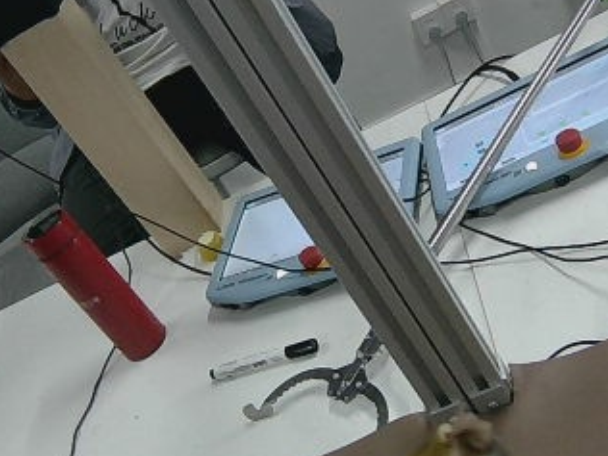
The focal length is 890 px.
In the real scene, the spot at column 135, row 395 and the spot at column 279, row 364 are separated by 219 mm, point to point.
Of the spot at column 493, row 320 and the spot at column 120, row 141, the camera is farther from the spot at column 120, row 141.
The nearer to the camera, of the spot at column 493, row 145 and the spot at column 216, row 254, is the spot at column 493, row 145.
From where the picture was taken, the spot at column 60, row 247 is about 1097 mm away.
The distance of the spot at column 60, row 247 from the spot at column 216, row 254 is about 257 mm.
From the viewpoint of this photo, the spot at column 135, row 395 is 1137 mm away.
